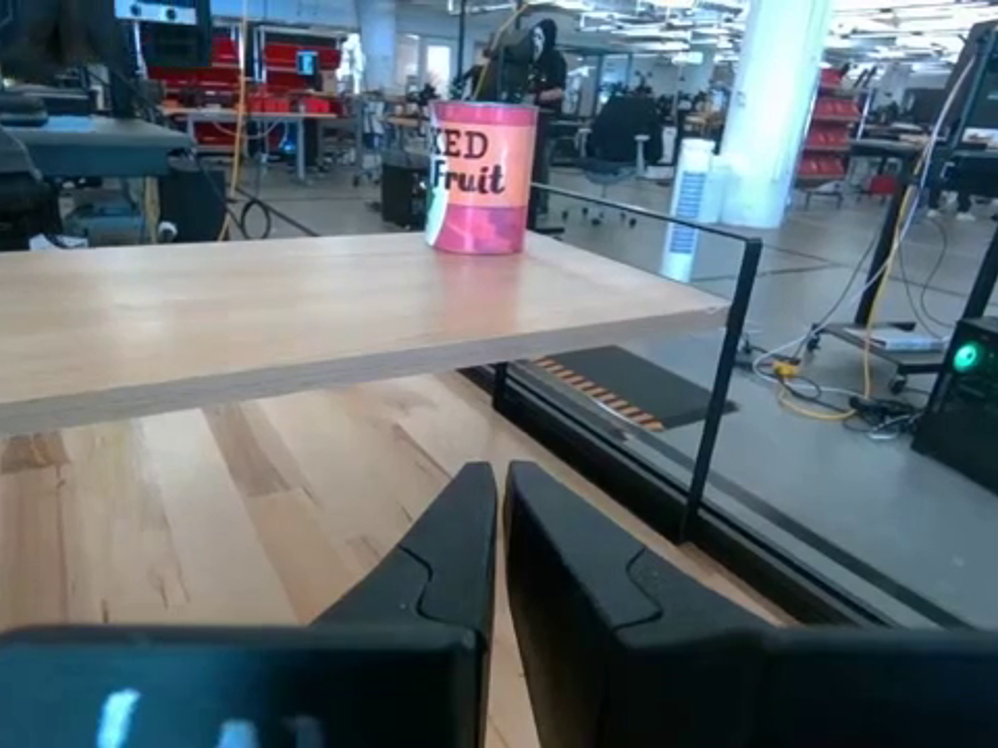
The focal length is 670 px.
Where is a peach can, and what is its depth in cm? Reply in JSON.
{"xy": [481, 134], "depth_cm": 40.0}
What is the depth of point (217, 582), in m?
0.365
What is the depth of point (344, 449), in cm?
49.4
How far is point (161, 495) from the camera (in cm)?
43.7
